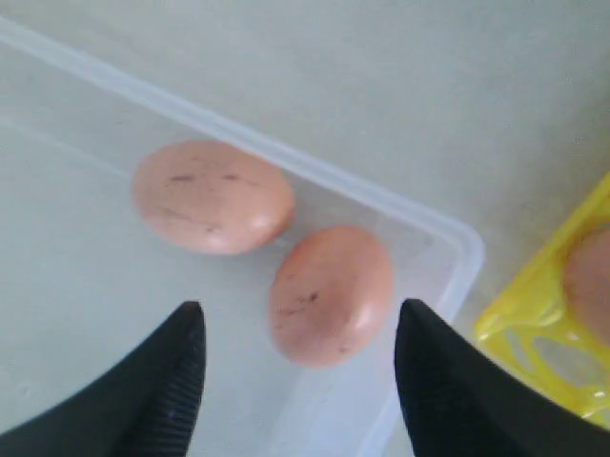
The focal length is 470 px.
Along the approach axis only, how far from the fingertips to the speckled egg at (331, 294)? about 3.7 centimetres
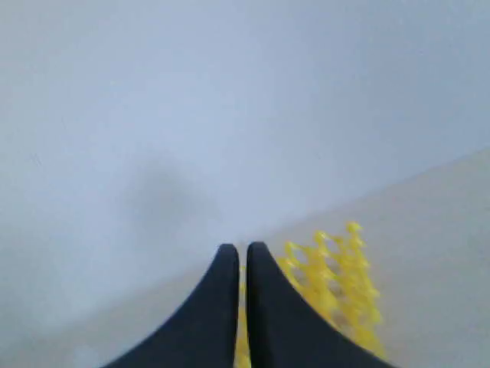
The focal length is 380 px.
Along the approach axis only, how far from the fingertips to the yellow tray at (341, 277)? about 30.9 centimetres
